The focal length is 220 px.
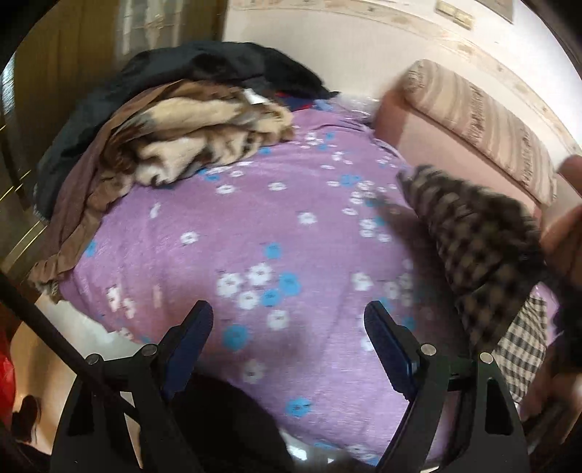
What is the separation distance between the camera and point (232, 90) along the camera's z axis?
0.283 meters

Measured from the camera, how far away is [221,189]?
0.326 m

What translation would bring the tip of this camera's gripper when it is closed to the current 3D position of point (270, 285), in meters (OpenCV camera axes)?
(-0.020, 0.010, 0.102)

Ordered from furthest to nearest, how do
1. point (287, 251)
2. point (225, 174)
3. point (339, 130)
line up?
point (339, 130)
point (225, 174)
point (287, 251)

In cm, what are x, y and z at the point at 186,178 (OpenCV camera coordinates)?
(-17.1, -10.6, 33.0)

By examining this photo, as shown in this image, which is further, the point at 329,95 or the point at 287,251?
the point at 329,95

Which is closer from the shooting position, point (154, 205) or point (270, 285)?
point (270, 285)

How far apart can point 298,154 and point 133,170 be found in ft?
1.071

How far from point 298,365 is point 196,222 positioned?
0.209 metres

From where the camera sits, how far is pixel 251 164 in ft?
1.285

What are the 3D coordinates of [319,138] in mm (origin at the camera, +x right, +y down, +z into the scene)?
(78, -268, 527)

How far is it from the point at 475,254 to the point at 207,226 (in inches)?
12.93

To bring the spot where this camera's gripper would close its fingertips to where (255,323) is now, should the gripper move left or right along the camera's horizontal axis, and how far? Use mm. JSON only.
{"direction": "left", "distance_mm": 33}

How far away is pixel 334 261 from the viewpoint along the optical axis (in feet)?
0.897

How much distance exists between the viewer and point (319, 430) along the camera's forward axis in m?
0.158

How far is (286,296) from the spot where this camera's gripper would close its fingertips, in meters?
0.099

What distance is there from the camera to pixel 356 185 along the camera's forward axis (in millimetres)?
416

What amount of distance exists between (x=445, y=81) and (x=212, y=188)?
32.07 inches

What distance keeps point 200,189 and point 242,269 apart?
16.1cm

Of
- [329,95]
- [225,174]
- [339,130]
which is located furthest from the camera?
[329,95]

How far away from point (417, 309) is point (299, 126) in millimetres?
509

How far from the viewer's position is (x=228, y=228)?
0.274m

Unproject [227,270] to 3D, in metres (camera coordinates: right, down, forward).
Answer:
(-0.067, 0.030, 0.234)

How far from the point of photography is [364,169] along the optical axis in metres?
0.481

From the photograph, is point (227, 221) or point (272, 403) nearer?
point (272, 403)

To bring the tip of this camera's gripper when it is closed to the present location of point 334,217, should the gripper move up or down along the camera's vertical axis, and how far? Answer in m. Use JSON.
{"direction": "up", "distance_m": 0.074}

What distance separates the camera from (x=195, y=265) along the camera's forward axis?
0.231 m
